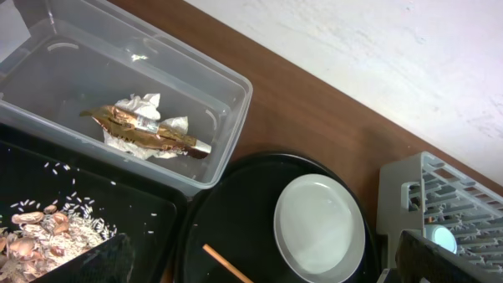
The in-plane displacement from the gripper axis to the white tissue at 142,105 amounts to 0.178 metres to the left and 0.038 metres down.
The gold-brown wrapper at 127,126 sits 0.336 metres from the gripper's fingertips.
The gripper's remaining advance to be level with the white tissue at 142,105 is 0.300 metres.
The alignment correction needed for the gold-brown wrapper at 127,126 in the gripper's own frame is 0.190 metres to the left and 0.057 metres down.
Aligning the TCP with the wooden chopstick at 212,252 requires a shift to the left.
